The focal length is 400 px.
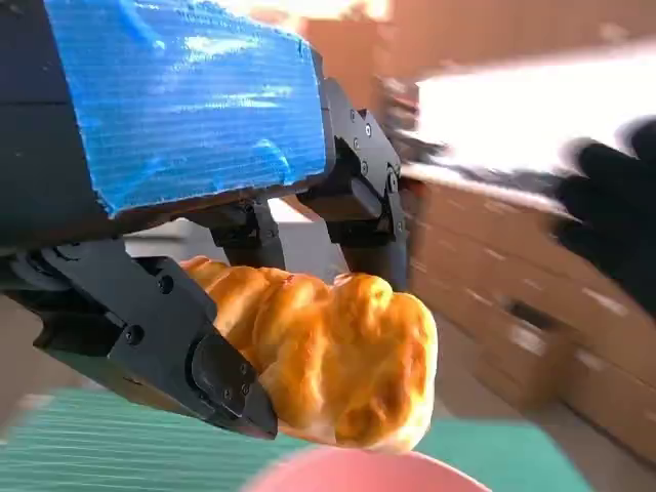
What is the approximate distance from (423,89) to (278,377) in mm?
3006

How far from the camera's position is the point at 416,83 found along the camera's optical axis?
9.401 ft

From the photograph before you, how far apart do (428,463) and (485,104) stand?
8.242 ft

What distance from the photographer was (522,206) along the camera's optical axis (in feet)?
6.439

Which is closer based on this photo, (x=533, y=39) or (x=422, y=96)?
(x=533, y=39)

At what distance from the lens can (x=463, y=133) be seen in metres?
2.561

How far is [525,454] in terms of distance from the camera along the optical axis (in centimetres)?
44.1

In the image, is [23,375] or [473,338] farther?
[473,338]

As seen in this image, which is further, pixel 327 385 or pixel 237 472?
pixel 237 472

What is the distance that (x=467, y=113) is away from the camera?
2521 millimetres

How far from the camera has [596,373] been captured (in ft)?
5.375

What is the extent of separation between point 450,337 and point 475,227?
640 millimetres

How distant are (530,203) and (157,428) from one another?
1942 mm

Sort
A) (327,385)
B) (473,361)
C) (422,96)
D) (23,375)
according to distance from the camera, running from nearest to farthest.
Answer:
1. (327,385)
2. (23,375)
3. (473,361)
4. (422,96)

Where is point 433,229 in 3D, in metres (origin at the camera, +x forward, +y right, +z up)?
(2.541, 0.672, 0.123)

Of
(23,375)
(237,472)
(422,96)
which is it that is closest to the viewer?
(237,472)

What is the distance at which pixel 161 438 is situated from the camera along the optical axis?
0.395 metres

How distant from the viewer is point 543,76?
2.065m

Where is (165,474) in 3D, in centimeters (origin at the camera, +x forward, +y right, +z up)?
(35.6, -14.4, -20.2)

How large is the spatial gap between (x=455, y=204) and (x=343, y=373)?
93.54 inches

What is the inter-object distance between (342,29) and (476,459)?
3026 mm

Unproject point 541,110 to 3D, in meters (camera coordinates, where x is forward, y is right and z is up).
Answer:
(2.100, 1.133, 0.729)

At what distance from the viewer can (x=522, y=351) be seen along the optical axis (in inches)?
68.94
